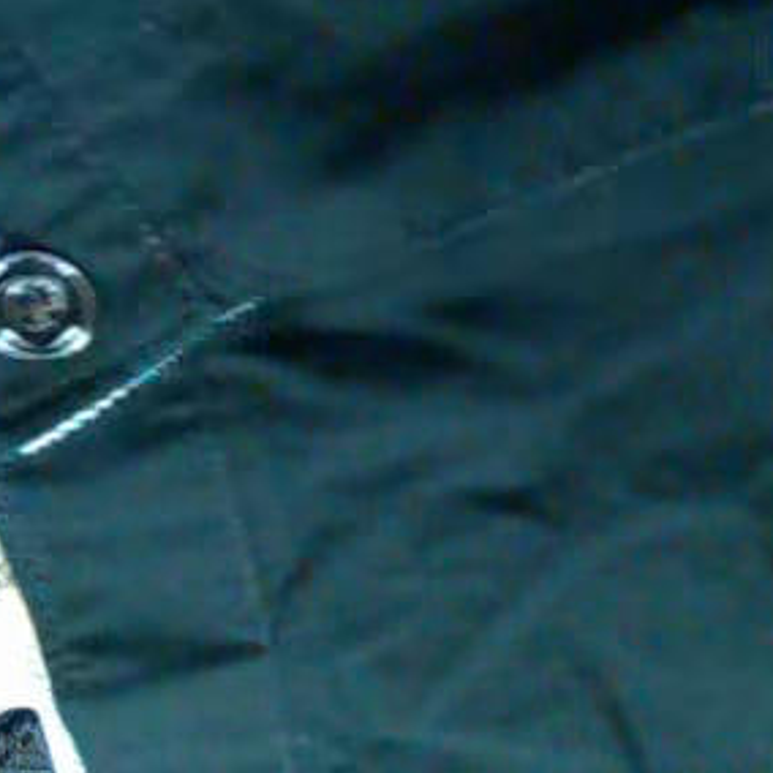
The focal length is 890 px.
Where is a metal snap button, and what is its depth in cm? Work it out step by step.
Location: (34, 306)
Opposite edges: (35, 249), (35, 360)
Span in the image = 360 - 249 = 111 px
True span: about 1.8 cm
Distance = focal length * true span / span in the image = 890 * 1.8 / 111 = 14.4 cm
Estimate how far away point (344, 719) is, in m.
0.188
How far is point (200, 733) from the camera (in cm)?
18.3
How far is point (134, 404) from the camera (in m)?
0.148
